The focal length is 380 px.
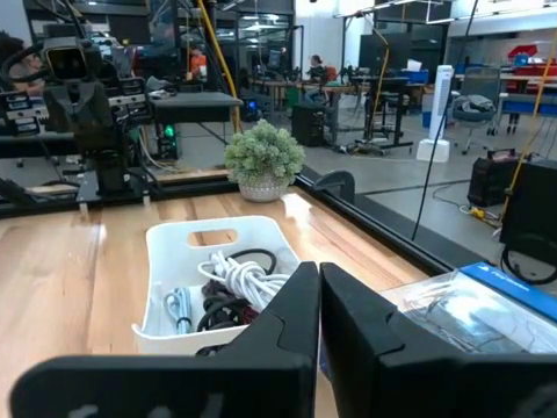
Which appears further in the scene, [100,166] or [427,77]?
[427,77]

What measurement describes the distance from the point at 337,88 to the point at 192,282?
549.9 cm

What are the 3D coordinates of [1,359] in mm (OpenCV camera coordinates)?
(-243, 132, 331)

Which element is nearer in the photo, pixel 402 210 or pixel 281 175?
pixel 281 175

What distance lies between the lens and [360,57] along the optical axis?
526.5cm

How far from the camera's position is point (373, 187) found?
3779 mm

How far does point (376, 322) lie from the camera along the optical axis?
6.9cm

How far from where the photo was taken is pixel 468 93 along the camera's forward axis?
5.685 m

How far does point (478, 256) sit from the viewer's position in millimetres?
2386

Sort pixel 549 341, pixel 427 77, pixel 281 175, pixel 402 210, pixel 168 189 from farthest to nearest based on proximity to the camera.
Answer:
1. pixel 427 77
2. pixel 402 210
3. pixel 168 189
4. pixel 281 175
5. pixel 549 341

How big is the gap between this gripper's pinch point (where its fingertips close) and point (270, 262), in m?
0.310

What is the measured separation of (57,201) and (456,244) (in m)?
2.494

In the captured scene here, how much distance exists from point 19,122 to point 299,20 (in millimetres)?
5685

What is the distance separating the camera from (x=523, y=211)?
7.486 ft

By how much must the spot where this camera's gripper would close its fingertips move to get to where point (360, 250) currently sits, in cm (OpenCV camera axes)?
(10.5, 4.0, 42.7)

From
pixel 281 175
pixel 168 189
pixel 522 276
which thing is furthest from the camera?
pixel 522 276

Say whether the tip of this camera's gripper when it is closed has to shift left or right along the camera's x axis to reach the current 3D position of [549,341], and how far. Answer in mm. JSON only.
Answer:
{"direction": "right", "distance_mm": 176}

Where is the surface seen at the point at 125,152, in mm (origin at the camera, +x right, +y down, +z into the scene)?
(-269, -99, 669)

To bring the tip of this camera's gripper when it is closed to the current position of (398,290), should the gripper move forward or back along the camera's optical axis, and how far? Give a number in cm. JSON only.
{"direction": "forward", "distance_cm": 21.1}

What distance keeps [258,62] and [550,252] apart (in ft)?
15.037

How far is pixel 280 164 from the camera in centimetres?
66.1

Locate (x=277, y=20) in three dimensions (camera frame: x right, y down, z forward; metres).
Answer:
(-0.004, -2.732, 5.448)

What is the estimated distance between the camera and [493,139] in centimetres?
551.2

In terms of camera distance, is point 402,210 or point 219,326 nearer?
point 219,326

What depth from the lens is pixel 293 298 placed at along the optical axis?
0.259ft

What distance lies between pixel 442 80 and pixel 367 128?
1194mm

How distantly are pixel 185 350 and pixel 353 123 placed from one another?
606.7 centimetres
